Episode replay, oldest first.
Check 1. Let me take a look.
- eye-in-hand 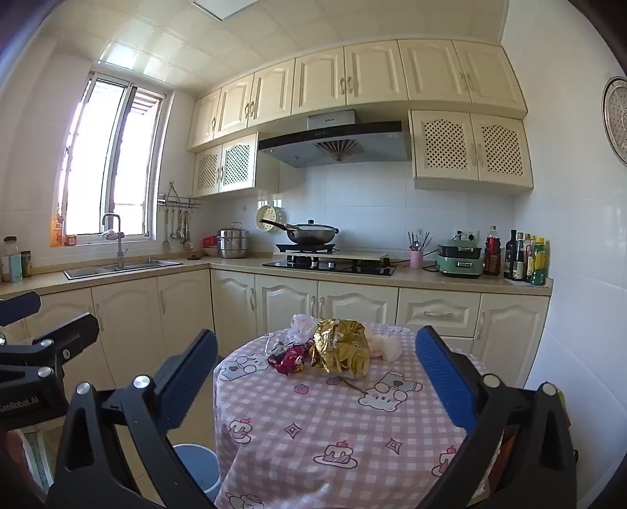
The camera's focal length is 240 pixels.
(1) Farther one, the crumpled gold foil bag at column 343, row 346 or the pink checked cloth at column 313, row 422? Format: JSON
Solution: {"value": "crumpled gold foil bag"}
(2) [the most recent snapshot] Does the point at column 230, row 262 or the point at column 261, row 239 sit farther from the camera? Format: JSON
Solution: {"value": "point at column 261, row 239"}
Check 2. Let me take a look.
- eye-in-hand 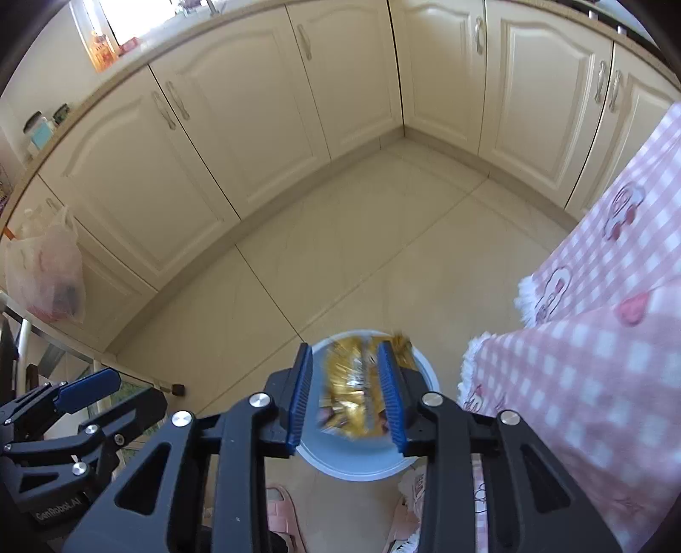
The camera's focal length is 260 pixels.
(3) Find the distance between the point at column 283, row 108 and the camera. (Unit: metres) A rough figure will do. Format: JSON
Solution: {"value_m": 0.7}
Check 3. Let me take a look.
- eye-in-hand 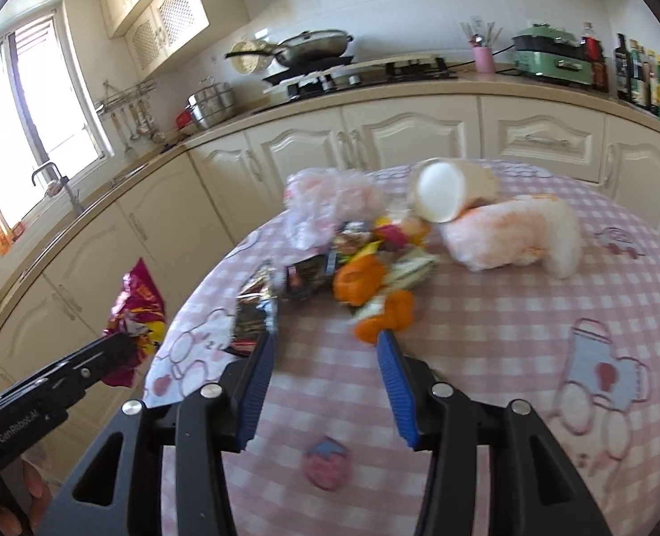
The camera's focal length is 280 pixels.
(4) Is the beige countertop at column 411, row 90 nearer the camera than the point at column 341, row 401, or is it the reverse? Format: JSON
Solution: {"value": "point at column 341, row 401"}
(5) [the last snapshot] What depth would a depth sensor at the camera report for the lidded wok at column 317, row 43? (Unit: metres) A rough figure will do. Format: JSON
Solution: {"value_m": 0.8}
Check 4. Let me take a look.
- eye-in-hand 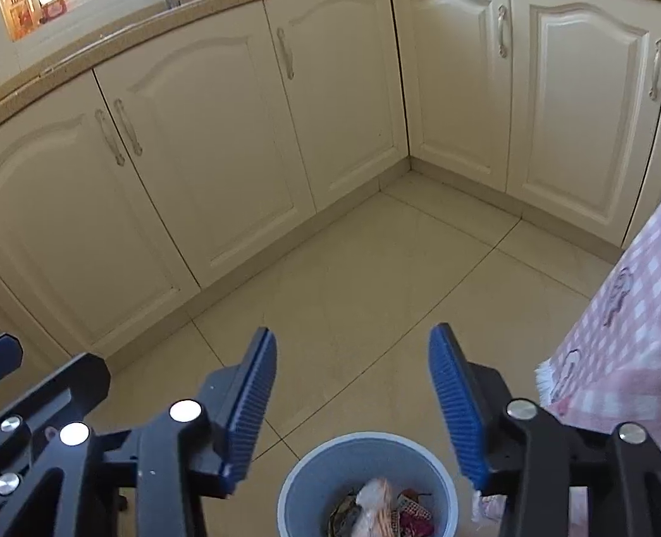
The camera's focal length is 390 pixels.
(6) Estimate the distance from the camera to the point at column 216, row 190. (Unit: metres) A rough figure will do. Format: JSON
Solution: {"value_m": 1.0}
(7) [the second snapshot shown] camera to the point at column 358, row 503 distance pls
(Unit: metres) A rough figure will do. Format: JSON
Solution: {"value_m": 0.5}
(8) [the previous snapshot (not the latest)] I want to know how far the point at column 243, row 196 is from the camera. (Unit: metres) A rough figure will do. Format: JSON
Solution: {"value_m": 1.2}
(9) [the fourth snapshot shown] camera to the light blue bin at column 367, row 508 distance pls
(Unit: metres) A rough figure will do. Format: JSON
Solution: {"value_m": 0.6}
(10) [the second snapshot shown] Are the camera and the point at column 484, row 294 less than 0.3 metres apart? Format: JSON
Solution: {"value": false}
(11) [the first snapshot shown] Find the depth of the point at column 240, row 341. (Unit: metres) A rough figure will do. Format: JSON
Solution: {"value_m": 1.5}
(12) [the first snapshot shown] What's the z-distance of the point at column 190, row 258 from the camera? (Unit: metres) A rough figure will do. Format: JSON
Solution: {"value_m": 1.8}
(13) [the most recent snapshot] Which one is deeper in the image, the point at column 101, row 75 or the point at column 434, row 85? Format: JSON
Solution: {"value": "point at column 434, row 85"}
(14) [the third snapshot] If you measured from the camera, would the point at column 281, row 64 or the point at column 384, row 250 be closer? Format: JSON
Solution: {"value": "point at column 384, row 250"}
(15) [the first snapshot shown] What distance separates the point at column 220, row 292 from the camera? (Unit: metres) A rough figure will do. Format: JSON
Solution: {"value_m": 1.5}
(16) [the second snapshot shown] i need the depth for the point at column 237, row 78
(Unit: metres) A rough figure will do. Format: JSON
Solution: {"value_m": 0.5}
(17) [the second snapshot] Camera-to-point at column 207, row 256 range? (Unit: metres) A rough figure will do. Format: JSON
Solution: {"value_m": 0.9}
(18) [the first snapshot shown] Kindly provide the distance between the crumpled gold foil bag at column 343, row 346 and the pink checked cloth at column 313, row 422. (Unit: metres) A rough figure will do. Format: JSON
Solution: {"value_m": 0.2}
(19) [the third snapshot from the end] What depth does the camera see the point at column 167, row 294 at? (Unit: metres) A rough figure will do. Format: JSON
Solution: {"value_m": 0.9}
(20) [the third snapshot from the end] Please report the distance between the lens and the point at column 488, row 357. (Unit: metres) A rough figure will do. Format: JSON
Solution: {"value_m": 0.2}
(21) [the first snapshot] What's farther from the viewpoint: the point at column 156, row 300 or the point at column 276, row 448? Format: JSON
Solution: {"value": "point at column 156, row 300"}
